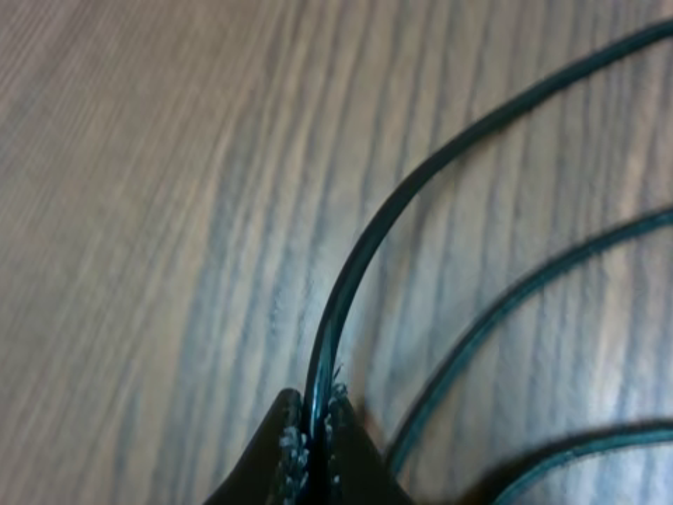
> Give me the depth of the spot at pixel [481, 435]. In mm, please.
116 mm, roughly.
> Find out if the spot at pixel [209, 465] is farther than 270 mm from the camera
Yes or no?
No
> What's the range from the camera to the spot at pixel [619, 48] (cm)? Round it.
14 cm or so.
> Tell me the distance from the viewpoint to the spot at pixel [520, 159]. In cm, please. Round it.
Approximately 14 cm.
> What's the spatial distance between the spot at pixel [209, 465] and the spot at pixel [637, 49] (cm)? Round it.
It's about 18 cm.
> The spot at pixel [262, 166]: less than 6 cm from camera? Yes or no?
No
